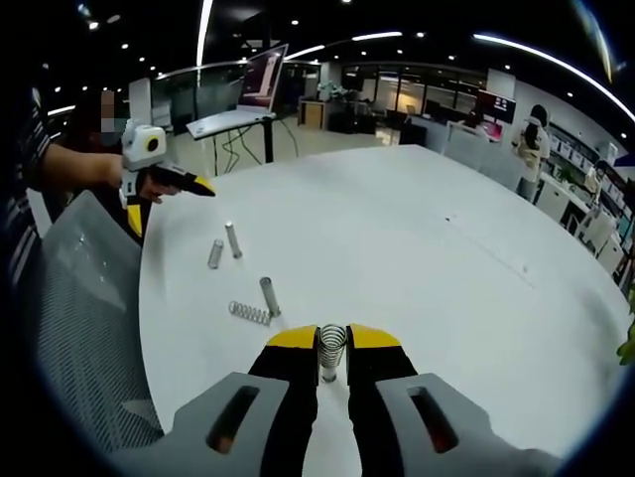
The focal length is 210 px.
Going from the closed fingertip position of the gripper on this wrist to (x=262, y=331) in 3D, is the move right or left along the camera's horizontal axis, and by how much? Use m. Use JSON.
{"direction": "left", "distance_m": 0.074}

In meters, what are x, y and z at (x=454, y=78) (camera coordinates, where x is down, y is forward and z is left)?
(-3.399, 2.908, -2.788)

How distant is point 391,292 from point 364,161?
0.535 meters

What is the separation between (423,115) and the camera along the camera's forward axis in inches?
138.24

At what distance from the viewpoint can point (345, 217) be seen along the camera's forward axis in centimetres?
39.4

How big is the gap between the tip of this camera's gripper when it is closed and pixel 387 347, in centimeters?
5.5

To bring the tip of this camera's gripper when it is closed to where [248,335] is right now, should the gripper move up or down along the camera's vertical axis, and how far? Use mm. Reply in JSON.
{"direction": "down", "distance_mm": 47}

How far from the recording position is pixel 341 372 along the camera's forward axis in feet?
0.572

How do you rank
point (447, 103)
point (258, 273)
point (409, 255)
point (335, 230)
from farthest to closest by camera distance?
1. point (447, 103)
2. point (335, 230)
3. point (409, 255)
4. point (258, 273)

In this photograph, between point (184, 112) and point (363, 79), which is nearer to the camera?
point (184, 112)

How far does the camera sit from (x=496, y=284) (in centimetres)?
26.1

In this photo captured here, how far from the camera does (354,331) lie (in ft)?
0.318

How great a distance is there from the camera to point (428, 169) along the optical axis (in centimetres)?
68.2

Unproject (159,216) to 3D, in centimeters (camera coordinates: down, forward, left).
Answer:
(-4.6, 37.8, 39.0)

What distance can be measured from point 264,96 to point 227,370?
714mm

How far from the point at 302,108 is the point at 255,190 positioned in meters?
4.800

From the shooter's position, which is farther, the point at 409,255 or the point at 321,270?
the point at 409,255

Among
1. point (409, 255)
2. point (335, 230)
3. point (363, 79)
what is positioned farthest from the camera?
point (363, 79)

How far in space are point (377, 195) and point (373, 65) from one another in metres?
5.520

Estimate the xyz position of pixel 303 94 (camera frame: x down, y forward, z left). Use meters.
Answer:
(-3.625, 4.530, 0.579)

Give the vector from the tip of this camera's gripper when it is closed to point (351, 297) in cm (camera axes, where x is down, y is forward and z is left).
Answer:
(1.5, 12.6, -2.8)

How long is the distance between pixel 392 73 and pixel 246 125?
5150mm

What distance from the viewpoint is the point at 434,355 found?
7.26 inches

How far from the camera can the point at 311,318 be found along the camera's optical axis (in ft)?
0.741

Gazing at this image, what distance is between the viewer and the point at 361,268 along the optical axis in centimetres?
29.1

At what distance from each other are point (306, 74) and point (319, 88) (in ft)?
2.142
